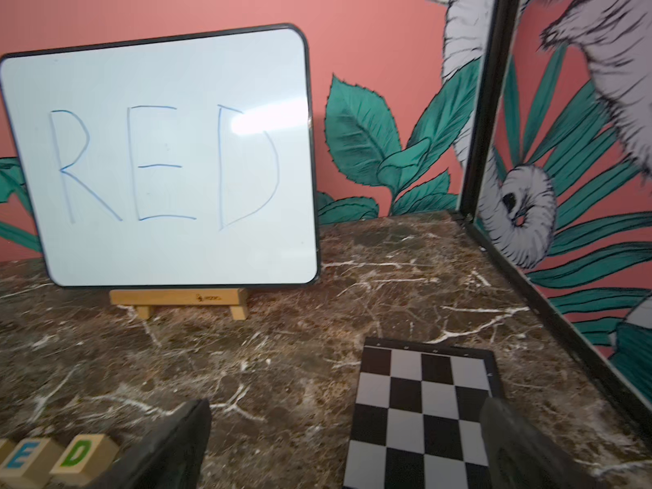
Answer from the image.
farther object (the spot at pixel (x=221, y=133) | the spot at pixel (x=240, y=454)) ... The spot at pixel (x=221, y=133)
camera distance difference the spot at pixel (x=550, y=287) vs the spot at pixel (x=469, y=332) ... 80 millimeters
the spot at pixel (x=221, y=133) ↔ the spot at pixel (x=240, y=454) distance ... 341 millimeters
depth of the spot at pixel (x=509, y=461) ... 73 millimeters
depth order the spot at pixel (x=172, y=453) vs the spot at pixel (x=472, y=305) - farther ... The spot at pixel (x=472, y=305)
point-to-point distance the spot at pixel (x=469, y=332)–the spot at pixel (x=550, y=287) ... 204 millimeters
